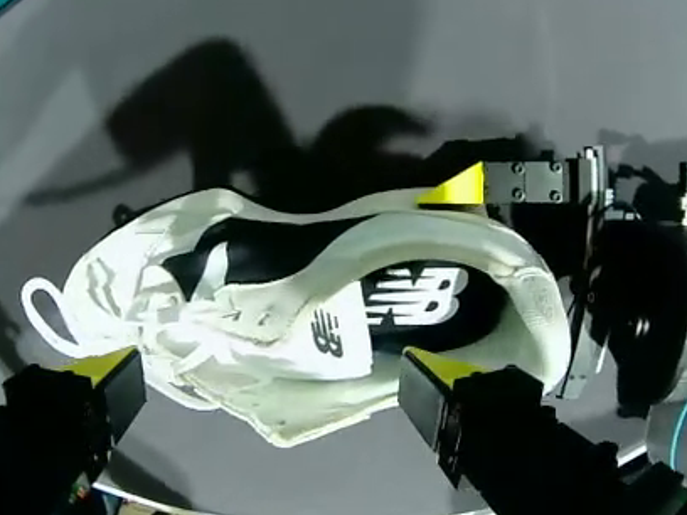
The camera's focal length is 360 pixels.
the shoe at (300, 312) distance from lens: 130 mm
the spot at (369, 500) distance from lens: 316 mm
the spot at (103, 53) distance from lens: 177 mm
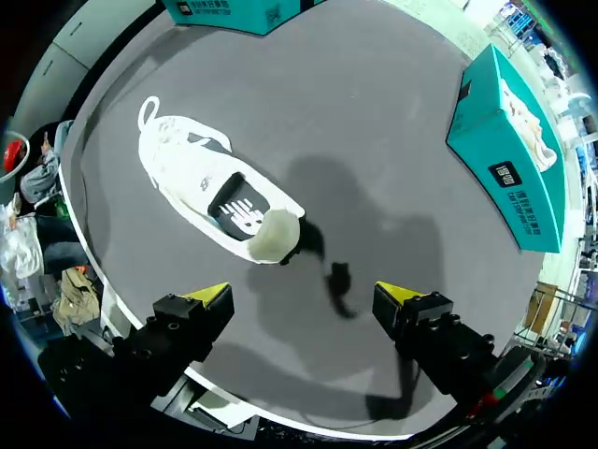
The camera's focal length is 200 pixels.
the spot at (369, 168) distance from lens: 261 mm
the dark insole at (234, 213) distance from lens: 215 mm
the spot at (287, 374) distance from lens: 250 mm
